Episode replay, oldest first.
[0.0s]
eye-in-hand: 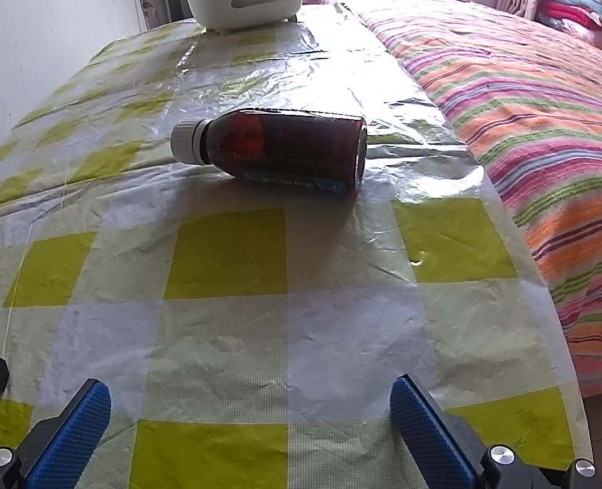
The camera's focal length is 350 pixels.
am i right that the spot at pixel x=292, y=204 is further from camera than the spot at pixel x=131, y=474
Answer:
yes
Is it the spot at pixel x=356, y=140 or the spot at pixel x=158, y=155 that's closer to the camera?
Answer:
The spot at pixel x=356, y=140 is closer to the camera.
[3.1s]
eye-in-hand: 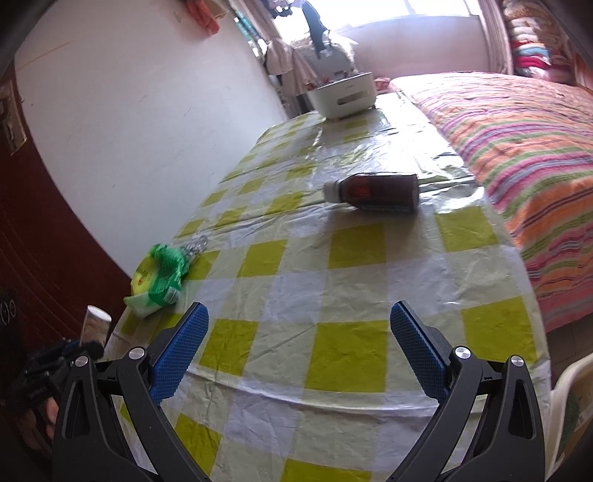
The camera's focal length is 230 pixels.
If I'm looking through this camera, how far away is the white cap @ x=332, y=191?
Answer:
0.260 m from the camera.
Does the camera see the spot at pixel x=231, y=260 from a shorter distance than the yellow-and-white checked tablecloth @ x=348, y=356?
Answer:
no
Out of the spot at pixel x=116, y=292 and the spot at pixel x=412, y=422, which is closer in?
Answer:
The closer one is the spot at pixel x=412, y=422.
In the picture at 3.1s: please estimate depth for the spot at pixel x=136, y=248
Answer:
The camera is 0.526 m from the spot at pixel x=136, y=248.
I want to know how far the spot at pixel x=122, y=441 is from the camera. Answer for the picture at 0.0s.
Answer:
It's roughly 0.102 m from the lens.
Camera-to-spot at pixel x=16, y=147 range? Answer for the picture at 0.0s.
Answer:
Around 0.320 m.
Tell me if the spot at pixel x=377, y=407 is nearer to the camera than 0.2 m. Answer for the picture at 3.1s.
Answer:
yes
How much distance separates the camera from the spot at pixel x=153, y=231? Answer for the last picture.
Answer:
It's roughly 0.586 m from the lens.
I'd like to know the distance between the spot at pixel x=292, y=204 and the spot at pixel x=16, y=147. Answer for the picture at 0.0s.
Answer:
About 0.385 m.
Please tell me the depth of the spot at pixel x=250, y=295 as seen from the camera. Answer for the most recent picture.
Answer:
Estimated at 0.230 m.
